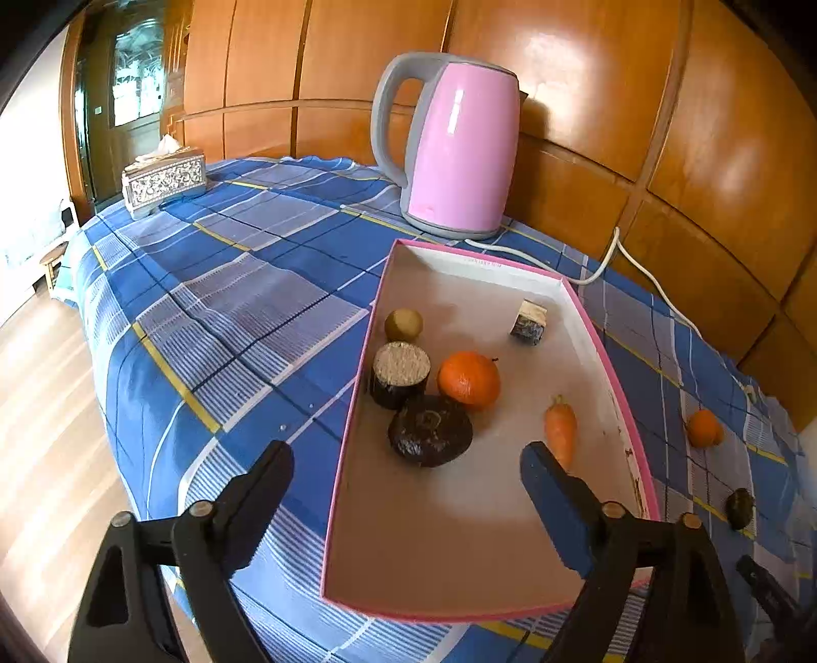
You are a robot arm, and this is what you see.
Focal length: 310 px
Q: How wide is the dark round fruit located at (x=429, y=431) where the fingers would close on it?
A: 4.3 cm
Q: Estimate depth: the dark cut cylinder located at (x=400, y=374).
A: 17.9 cm
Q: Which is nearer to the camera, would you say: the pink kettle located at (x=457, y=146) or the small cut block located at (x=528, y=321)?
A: the small cut block
